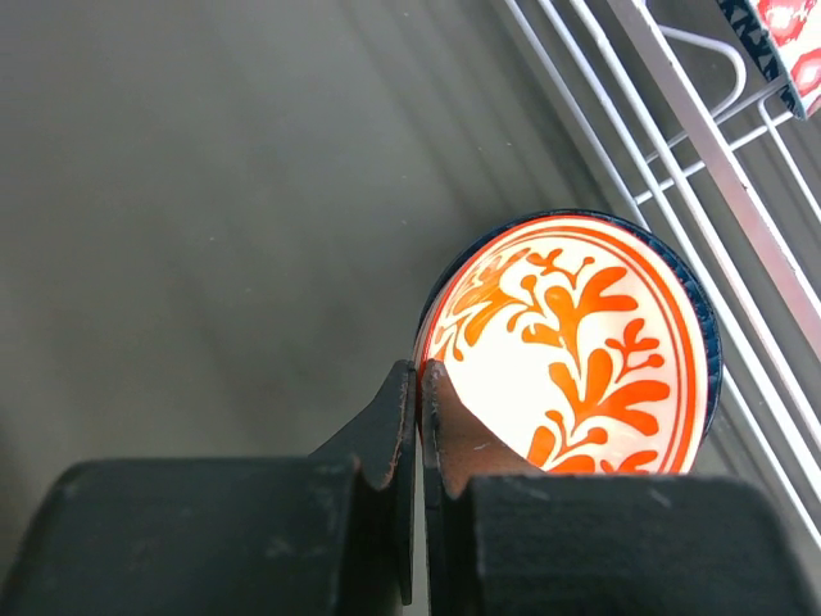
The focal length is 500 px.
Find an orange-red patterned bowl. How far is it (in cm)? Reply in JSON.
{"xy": [571, 330], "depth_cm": 18.8}
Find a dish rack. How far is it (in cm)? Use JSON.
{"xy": [762, 442], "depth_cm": 24.2}
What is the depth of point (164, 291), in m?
0.25
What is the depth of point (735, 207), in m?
0.14
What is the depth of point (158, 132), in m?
0.25
